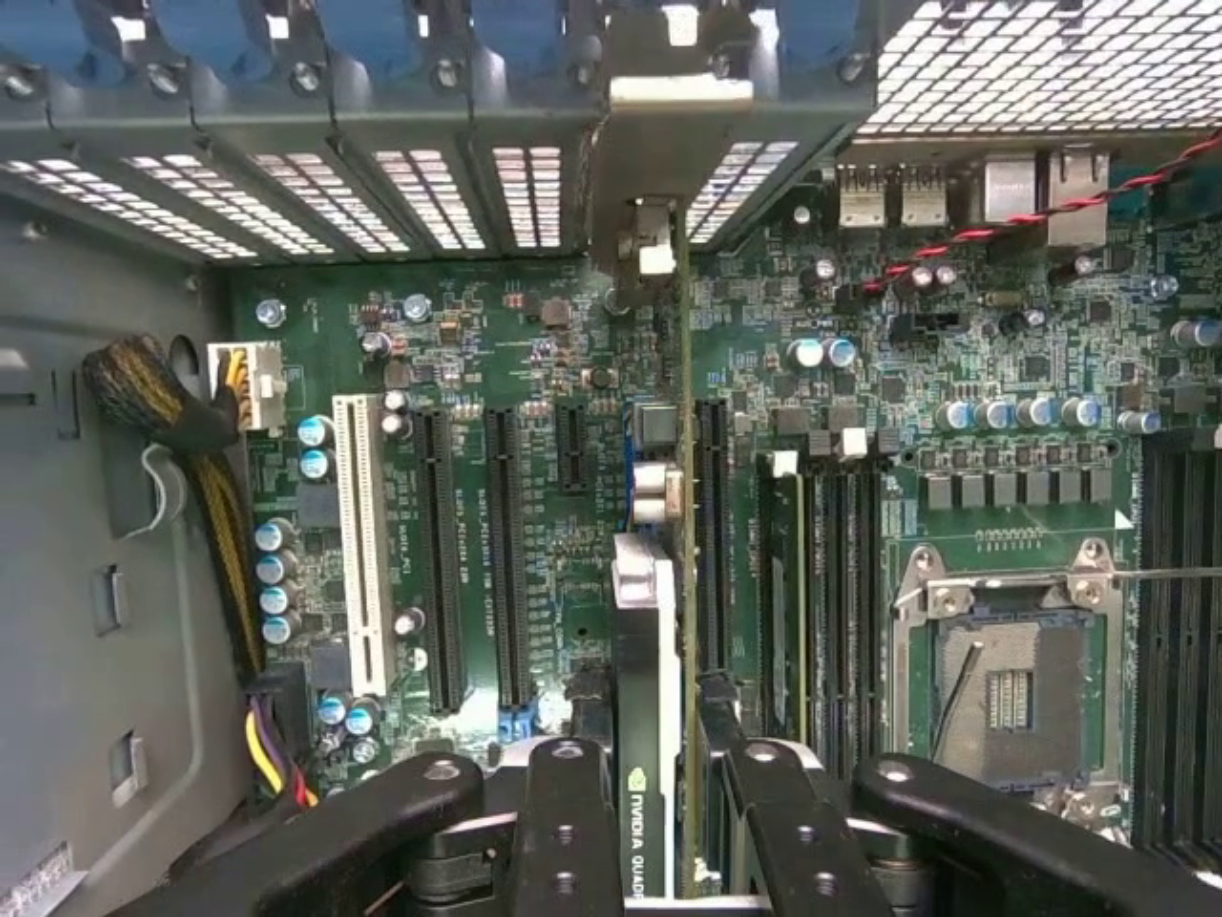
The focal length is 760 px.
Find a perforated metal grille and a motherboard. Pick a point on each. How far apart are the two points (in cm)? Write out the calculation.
Perforated metal grille: at (995, 65), depth ≈ 14.9 cm
Motherboard: at (930, 457), depth ≈ 23.1 cm
Difference in the image plane ≈ 8.0 cm
Depth difference = 23.1 - 14.9 = 8.2 cm
Straight-line distance = sqrt(difference in the image plane^2 + depth difference^2) = sqrt(8.0^2 + 8.2^2) = 11.5 cm
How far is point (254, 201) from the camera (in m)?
0.150
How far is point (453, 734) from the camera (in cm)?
22.9
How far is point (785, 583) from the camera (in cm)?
22.9
